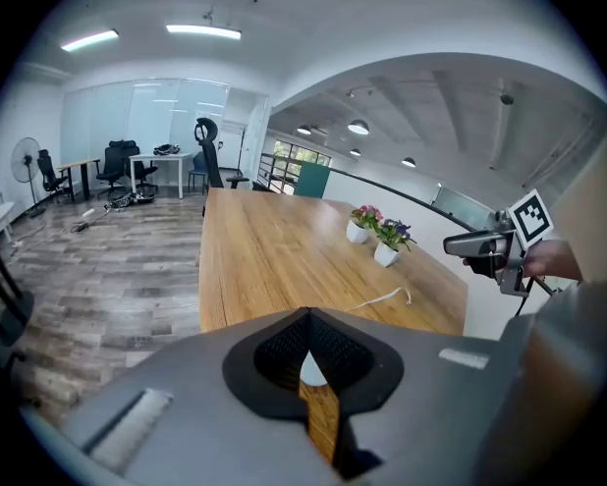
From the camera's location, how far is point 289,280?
299 millimetres

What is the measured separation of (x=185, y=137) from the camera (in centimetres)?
219.8

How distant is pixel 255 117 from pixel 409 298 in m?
4.881

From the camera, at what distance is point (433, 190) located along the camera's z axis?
14.957 ft

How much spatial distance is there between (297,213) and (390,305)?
19.55 inches

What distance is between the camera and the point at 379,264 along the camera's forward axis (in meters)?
0.451

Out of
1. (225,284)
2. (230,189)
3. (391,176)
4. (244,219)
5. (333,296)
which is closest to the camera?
(225,284)

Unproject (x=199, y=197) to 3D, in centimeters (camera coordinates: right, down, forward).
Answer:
(-195.3, -83.4, 240.0)

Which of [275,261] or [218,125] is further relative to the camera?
[218,125]

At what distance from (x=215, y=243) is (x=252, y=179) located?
12.328 feet

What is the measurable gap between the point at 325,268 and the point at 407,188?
23.535ft

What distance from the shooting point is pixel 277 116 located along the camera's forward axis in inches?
182.83

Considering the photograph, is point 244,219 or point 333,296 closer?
point 333,296

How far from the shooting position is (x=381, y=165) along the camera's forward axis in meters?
6.124

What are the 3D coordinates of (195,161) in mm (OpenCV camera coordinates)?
(-2240, -1665, 2440)

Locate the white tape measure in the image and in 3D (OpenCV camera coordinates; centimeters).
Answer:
(313, 368), at (1.2, 15.9, 15.5)

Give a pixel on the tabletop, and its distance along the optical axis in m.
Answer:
[271, 255], 0.350 m

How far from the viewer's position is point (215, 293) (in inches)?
8.81

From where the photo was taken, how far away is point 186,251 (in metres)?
1.229
